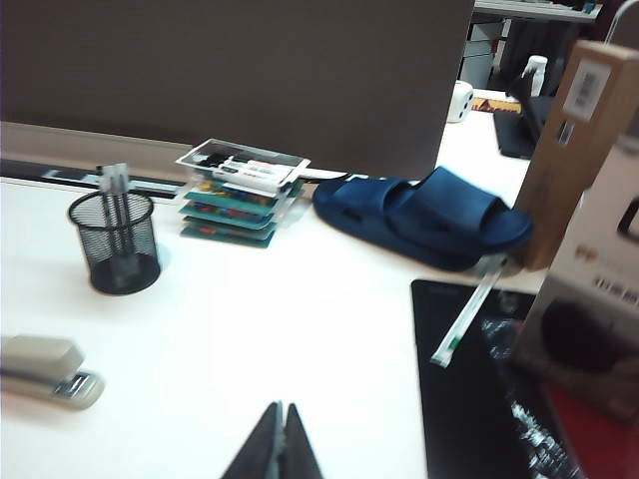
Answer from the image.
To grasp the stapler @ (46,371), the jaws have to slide left.
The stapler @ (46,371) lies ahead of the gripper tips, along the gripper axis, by 21.0 cm.
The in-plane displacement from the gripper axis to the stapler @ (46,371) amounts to 23.8 cm to the left and 22.5 cm down.
